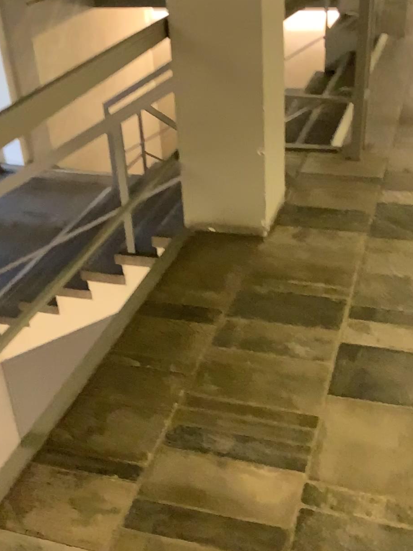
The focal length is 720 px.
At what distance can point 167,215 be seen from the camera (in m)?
4.64

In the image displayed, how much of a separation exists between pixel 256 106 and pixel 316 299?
2.64ft

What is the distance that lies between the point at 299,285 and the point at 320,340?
0.37 m

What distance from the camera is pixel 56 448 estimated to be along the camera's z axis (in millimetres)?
2057

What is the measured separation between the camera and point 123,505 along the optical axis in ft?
6.11

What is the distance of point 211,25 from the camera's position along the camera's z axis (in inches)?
106

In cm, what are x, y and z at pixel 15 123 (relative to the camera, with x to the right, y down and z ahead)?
(-50, -40, 190)

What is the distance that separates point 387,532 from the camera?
5.67 ft

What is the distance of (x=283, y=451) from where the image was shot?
1.99m

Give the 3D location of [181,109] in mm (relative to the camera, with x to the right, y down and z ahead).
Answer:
(-102, -678, 2936)

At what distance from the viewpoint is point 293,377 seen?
2269mm

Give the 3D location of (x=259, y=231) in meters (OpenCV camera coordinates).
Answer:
(0.23, -0.19, 3.11)

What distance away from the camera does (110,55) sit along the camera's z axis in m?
2.33

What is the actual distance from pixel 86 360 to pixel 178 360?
302 millimetres

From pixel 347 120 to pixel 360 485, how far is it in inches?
116

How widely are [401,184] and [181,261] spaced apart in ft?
4.15

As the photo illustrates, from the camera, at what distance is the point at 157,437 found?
2.07 metres
